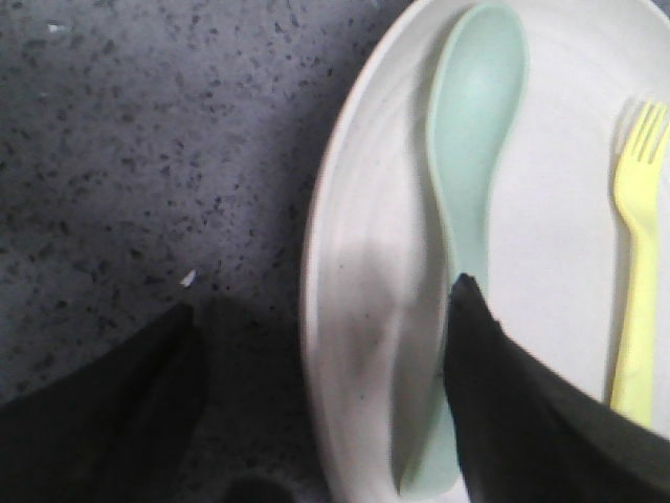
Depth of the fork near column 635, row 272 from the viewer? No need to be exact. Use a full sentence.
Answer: The camera is separated from the fork near column 635, row 272 by 205 millimeters.
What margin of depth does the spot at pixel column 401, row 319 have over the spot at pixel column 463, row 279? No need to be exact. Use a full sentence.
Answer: The spot at pixel column 401, row 319 is farther from the camera than the spot at pixel column 463, row 279 by 37 millimeters.
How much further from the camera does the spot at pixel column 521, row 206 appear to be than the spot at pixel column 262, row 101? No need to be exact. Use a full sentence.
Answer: Relative to the camera, the spot at pixel column 521, row 206 is deeper than the spot at pixel column 262, row 101 by 42 millimeters.
